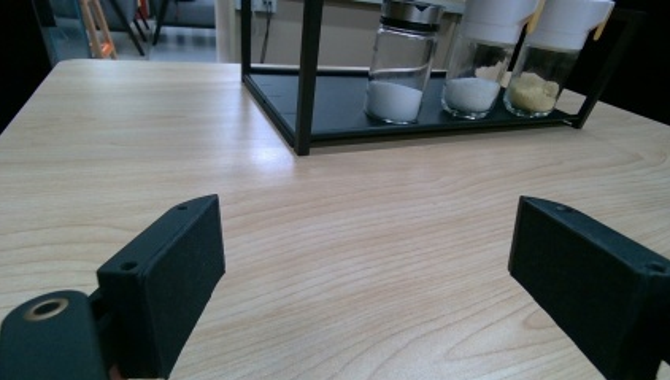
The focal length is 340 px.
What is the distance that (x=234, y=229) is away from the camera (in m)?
0.197

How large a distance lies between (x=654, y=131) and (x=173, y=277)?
25.35 inches

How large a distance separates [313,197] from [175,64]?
34.0 cm

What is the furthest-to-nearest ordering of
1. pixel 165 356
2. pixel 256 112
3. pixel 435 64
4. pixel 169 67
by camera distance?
pixel 435 64 > pixel 169 67 > pixel 256 112 > pixel 165 356

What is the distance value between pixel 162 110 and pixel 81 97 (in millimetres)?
79

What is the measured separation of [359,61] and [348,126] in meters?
1.526

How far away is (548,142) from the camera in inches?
15.31

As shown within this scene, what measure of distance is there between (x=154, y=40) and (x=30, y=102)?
10.938 feet

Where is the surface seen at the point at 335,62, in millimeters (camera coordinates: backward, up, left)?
(-1687, 624, -3)

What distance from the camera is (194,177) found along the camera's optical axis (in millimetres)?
235

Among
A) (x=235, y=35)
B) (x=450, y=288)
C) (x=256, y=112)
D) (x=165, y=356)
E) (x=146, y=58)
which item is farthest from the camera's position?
(x=146, y=58)

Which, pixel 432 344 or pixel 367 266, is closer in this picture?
pixel 432 344

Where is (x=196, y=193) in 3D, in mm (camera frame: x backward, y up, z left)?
(-221, -2, 90)

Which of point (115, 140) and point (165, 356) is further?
point (115, 140)

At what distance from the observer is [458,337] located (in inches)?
6.13

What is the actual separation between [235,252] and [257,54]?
1496 millimetres

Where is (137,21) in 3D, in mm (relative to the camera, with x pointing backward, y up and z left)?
(-3177, 1575, 1850)

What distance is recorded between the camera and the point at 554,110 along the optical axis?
0.463m

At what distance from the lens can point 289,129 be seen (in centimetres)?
29.5

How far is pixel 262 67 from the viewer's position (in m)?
0.431

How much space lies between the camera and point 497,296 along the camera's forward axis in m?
0.180

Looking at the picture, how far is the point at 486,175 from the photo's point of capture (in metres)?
0.297

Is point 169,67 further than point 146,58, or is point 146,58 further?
point 146,58
